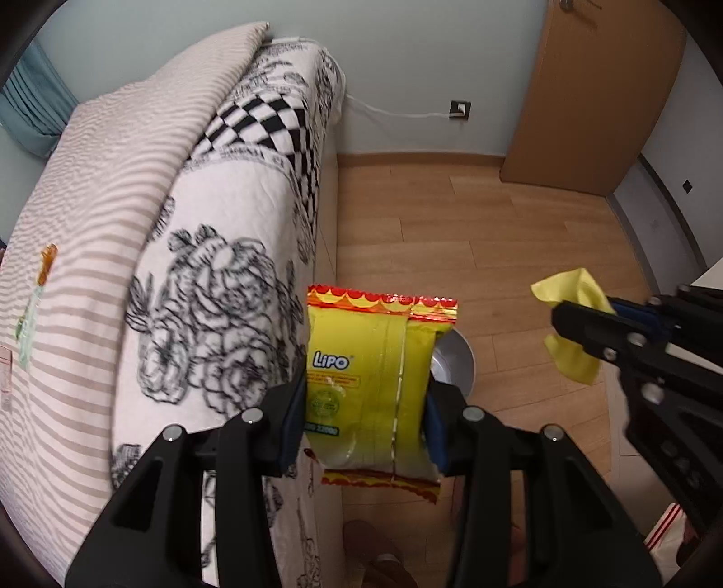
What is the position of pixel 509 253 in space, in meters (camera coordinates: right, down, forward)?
(0.561, -0.157, 0.954)

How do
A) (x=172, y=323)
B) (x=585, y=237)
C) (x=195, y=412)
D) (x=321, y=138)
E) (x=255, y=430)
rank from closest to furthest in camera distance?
(x=255, y=430)
(x=195, y=412)
(x=172, y=323)
(x=321, y=138)
(x=585, y=237)

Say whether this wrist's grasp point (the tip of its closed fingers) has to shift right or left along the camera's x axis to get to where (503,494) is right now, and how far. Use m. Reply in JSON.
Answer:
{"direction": "right", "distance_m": 0.032}

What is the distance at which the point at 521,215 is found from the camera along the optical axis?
3.387 feet

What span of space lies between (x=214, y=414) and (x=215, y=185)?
0.246 meters

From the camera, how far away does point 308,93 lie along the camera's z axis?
0.453 meters

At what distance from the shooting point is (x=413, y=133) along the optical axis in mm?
1031

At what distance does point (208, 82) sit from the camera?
1.224 feet

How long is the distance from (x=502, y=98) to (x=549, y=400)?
45.62 inches

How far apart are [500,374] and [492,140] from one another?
1005 millimetres

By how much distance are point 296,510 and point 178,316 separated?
0.236 meters

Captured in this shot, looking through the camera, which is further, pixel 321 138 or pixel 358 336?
pixel 321 138

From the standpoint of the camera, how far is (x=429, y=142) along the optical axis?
1.071 metres

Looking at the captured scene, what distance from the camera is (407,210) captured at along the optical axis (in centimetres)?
105.8

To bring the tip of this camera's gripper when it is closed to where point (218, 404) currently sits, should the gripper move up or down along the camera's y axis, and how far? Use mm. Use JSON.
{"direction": "down", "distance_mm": 51}

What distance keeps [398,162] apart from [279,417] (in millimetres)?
1285

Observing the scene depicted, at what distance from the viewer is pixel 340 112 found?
83.3 cm

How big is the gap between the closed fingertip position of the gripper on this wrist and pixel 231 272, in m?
0.165

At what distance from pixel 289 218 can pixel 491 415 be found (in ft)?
1.032

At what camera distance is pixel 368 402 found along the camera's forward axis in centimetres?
9.2

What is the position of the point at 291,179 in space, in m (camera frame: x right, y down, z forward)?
(-0.096, -0.152, 0.341)

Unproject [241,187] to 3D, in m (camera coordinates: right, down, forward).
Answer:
(-0.137, -0.119, 0.276)

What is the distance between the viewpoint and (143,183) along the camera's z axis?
0.251 metres

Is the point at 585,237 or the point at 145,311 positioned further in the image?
the point at 585,237

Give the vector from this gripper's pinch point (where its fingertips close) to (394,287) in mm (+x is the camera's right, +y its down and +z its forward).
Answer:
(103, -55, 787)

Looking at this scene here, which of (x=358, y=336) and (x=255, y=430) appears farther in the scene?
(x=358, y=336)

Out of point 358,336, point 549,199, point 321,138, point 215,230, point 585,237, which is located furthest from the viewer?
point 549,199
